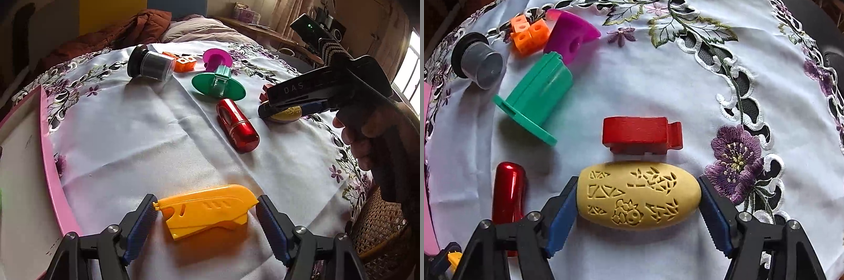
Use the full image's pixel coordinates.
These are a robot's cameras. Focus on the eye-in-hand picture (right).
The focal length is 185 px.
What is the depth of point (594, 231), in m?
0.108
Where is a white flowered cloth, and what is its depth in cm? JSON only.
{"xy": [640, 87], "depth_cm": 14.3}
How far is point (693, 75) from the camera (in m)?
0.145
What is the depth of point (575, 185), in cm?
10.0
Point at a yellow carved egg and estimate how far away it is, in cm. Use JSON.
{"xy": [639, 197], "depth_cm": 9.3}
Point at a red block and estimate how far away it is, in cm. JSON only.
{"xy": [640, 138], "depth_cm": 9.8}
